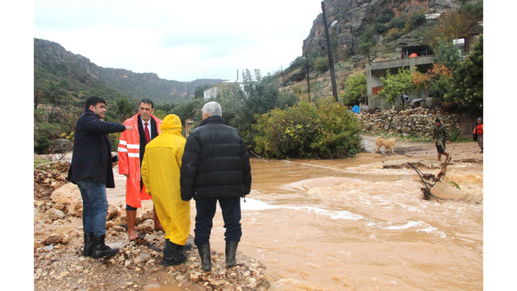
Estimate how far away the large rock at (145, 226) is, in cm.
418.4
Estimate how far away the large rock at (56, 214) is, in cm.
503.5
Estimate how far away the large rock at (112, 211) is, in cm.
467.2
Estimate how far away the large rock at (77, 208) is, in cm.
526.2
